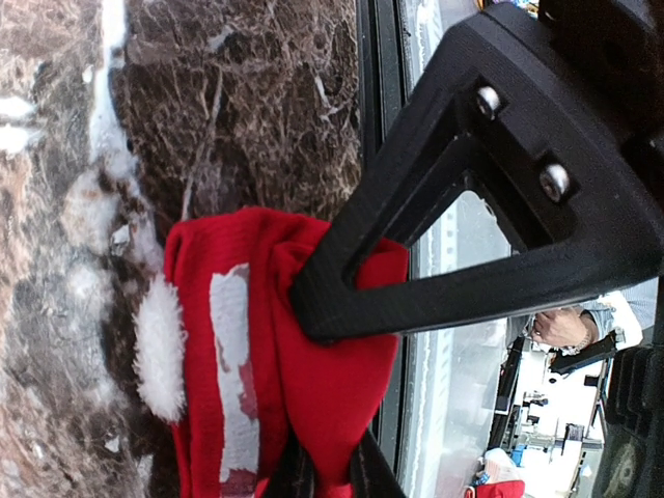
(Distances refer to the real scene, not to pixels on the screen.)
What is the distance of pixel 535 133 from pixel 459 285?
0.03 m

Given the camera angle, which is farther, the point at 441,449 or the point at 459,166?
the point at 441,449

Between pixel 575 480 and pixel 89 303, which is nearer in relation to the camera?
pixel 89 303

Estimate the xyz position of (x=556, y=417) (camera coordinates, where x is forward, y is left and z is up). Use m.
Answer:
(2.335, -1.968, -1.410)

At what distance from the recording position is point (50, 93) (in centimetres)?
4.5

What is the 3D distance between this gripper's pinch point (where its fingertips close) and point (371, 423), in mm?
66

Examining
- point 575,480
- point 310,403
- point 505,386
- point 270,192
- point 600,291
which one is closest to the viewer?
point 600,291

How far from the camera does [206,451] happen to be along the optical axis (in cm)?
6.2

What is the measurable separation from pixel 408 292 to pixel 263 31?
8.0 cm

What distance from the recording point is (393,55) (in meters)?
0.16

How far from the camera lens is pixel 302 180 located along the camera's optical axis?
103mm

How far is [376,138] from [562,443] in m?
3.37

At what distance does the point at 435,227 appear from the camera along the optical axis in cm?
19.3

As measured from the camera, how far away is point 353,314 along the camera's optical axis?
7.3cm

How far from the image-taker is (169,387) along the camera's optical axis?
0.204 ft

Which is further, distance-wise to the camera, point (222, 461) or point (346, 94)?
point (346, 94)

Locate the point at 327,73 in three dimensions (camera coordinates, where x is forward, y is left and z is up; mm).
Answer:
(112, -1, 61)

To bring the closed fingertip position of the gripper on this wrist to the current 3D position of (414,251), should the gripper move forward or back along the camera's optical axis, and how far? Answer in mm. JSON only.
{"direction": "forward", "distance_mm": 88}

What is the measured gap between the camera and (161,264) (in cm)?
6.7

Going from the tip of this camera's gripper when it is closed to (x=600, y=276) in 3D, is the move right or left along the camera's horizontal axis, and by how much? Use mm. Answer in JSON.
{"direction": "right", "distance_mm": 46}

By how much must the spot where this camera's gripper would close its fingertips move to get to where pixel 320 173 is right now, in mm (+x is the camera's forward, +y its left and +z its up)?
(20, 3, 76)

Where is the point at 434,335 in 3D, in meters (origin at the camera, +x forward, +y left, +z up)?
(0.198, -0.065, -0.050)

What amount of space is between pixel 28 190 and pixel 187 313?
0.04m

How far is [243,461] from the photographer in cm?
6.5

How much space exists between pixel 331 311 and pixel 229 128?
0.05m

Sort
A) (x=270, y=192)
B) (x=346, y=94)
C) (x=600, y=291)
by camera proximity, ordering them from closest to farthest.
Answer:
(x=600, y=291) → (x=270, y=192) → (x=346, y=94)

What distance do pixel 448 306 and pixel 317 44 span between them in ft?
0.31
